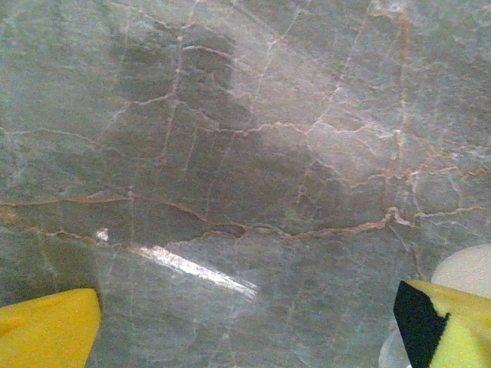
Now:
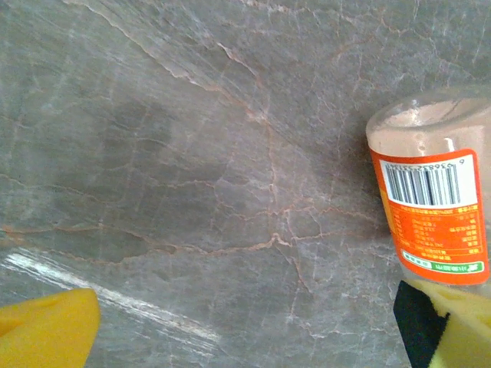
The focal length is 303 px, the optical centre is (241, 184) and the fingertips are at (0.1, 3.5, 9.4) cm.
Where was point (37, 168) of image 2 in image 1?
[21, 100]
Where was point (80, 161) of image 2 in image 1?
[91, 88]
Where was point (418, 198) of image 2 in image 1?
out of view
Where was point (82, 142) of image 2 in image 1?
[91, 55]
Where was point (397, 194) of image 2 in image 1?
out of view
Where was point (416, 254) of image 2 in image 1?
out of view
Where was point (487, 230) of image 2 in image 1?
out of view
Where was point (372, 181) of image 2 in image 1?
out of view
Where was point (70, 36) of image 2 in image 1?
out of view
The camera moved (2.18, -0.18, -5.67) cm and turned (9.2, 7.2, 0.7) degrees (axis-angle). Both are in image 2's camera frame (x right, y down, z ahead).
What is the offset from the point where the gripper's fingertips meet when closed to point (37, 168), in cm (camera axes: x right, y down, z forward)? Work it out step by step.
Match in image 1: (21, 100)
Lens distortion: small
With the camera's turn undone = (21, 100) rotated by (-9.2, -7.2, -0.7) degrees = (-35, 148)
Parallax in x = -35 - 37 = -72 px
Pixels from centre = -35 - 241 = -276 px
Depth = (focal length * move right - pixels from centre * move ahead) / parallax = (303 * 2.18 - (-276) * (-5.67)) / (-72) = (660.54 - 1564.92) / (-72) = -904.38 / (-72) = 12.6 cm
Right of the camera ≈ -8.7 cm
Down from the camera ≈ -0.7 cm
Offset = (right, down, depth) - fingertips = (-8.7, -0.7, 12.6) - (0.1, 3.5, 9.4) = (-8.8, -4.2, 3.2) cm
Would closing now pinch that exact spot? no
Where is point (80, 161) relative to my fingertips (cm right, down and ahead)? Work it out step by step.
Match in image 1: (91, 88)
Lens distortion: small
With the camera's turn undone = (91, 88) rotated by (-9.2, -7.2, -0.7) degrees = (46, 137)
Parallax in x = 46 - 80 = -34 px
Pixels from centre = 46 - 241 = -195 px
Depth = (focal length * move right - pixels from centre * move ahead) / parallax = (303 * 2.18 - (-195) * (-5.67)) / (-34) = (660.54 - 1105.65) / (-34) = -445.11 / (-34) = 13.1 cm
Right of the camera = (x - centre x) * depth / focal length = (80 - 241) * 13.1 / 303 = -7.0 cm
Down from the camera = (y - centre y) * depth / focal length = (161 - 184) * 13.1 / 303 = -1.0 cm
Offset = (right, down, depth) - fingertips = (-7.0, -1.0, 13.1) - (0.1, 3.5, 9.4) = (-7.1, -4.5, 3.7) cm
Would closing now pinch that exact spot? no
